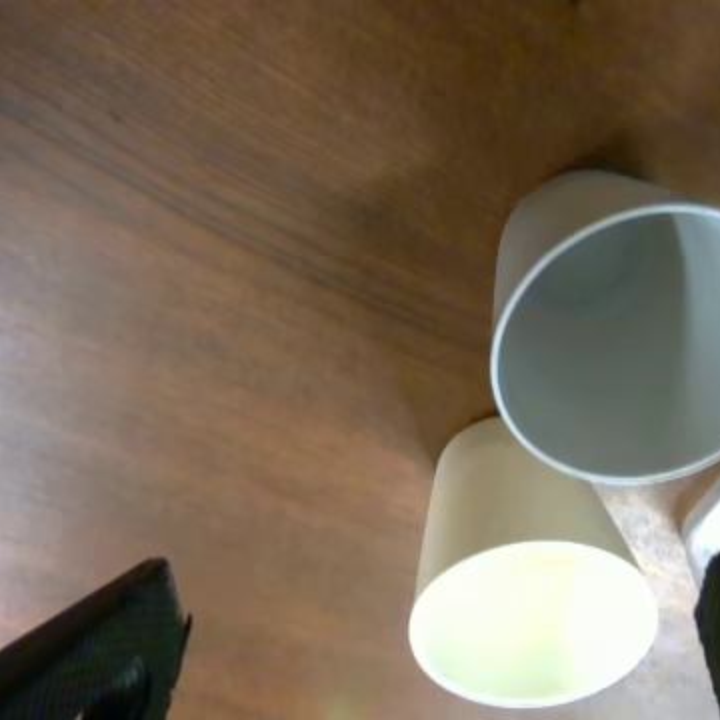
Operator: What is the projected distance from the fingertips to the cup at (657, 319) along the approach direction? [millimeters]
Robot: 133 mm.
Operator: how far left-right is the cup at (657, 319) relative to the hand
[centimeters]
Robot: 7.1 cm right.
